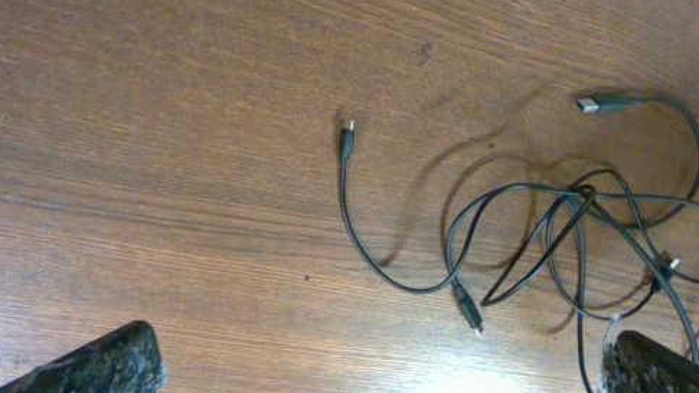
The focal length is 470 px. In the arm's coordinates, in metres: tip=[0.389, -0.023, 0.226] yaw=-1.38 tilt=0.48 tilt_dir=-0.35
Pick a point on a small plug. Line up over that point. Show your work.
Small plug: pixel (466, 301)
Going straight down, the gripper lands at: (304, 216)
Offset right in the picture ≈ 0.122 m
Offset up in the picture ≈ -0.067 m
Picture right, in the arm's axes = (cos(yaw), sin(yaw)) = (cos(-1.38), sin(-1.38)) = (0.190, -0.982)
Picture up, in the arm's axes = (-sin(yaw), cos(yaw)) = (0.982, 0.190)
Move = offset right · picture right + offset up · picture up = 0.122 · (0.190, -0.982) + (-0.067) · (0.982, 0.190) = (-0.043, -0.133) m
New position = tip + move = (0.389, -0.023) + (-0.043, -0.133) = (0.346, -0.156) m
Distance to move = √((-0.043)² + (-0.133)²) = 0.140 m
Lined up before moving (within 0.02 m)? 0.140 ≥ 0.02, so no
